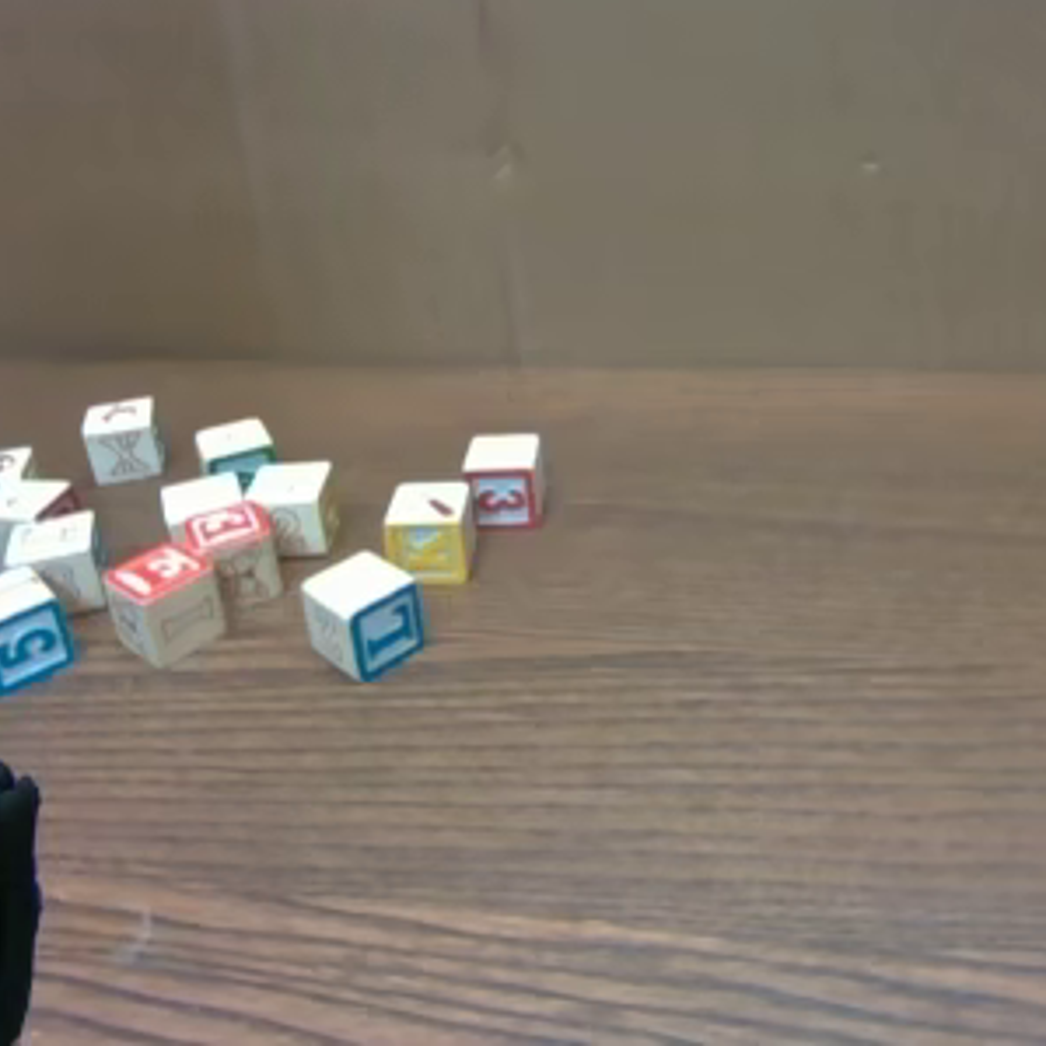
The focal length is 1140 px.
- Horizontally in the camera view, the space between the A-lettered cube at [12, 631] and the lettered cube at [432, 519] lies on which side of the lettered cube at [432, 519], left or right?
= left
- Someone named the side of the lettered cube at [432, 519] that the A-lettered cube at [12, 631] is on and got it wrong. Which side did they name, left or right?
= right
